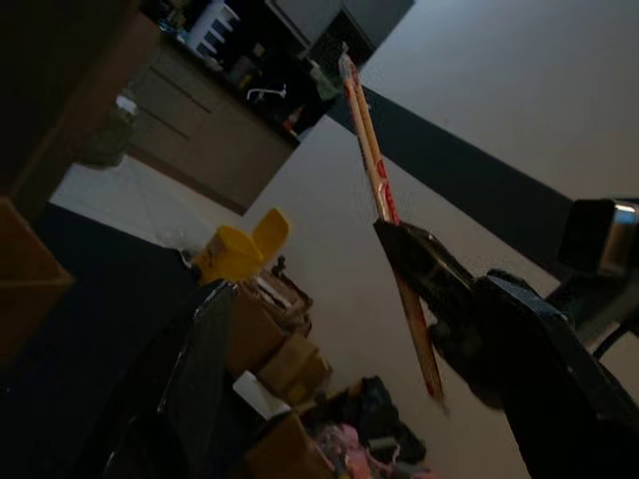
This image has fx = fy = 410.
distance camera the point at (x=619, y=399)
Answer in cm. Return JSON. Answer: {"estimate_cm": 6.5}
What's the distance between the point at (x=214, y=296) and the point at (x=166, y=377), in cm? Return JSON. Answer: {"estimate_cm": 2.7}
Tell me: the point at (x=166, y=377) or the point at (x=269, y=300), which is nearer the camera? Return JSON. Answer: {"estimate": "point at (x=166, y=377)"}
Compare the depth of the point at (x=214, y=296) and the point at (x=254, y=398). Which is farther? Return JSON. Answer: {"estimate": "point at (x=254, y=398)"}
